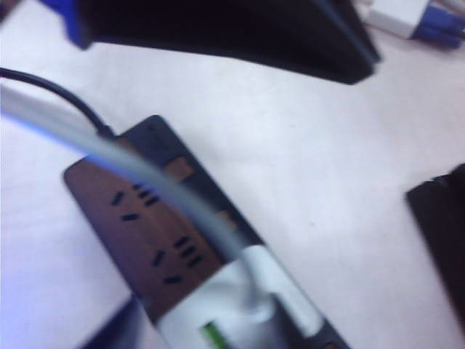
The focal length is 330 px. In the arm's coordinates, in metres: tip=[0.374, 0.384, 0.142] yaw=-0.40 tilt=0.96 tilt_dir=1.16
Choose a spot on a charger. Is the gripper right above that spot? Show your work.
Charger: at (240, 306)
Spot straight below the gripper: (215, 307)
Offset right in the image ~ 0.012 m
Offset up in the image ~ 0.001 m
Image right, in the arm's axes = (cos(yaw), sin(yaw)) = (cos(-0.40), sin(-0.40)) = (0.921, -0.389)
Image up, in the arm's axes = (-sin(yaw), cos(yaw)) = (0.389, 0.921)
Move = offset right * image right + offset up * image up = 0.012 * (0.921, -0.389) + 0.001 * (0.389, 0.921) = (0.011, -0.004) m
Goal = tip + move = (0.374, 0.384) + (0.011, -0.004) = (0.385, 0.380) m
Distance to move = sqrt(0.011**2 + (-0.004)**2) = 0.012 m
Lined up (within 0.02 m)? 0.012 < 0.02, so yes
